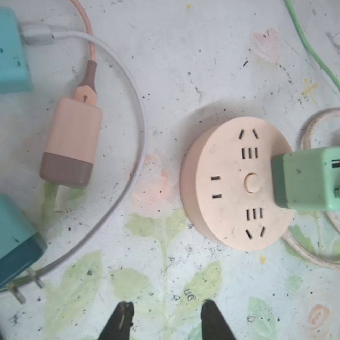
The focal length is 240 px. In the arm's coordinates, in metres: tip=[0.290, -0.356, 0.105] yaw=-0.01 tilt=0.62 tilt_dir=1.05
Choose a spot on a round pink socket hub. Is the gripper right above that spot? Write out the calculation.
Round pink socket hub: at (232, 183)
Spot straight below the gripper: (125, 261)
Error right in the image ≈ 0.076 m
Error up in the image ≈ 0.055 m
Image right, in the arm's axes = (cos(yaw), sin(yaw)) = (cos(-0.01), sin(-0.01)) = (1.000, -0.010)
Image up, in the arm's axes = (-sin(yaw), cos(yaw)) = (0.010, 1.000)
Move = error right × image right + error up × image up = 0.076 × (1.000, -0.010) + 0.055 × (0.010, 1.000) = (0.077, 0.054) m
Goal = tip + move = (0.290, -0.356) + (0.077, 0.054) = (0.367, -0.302) m
Length of the move = √(0.077² + 0.054²) = 0.094 m
Lined up (within 0.02 m)? 0.094 ≥ 0.02, so no
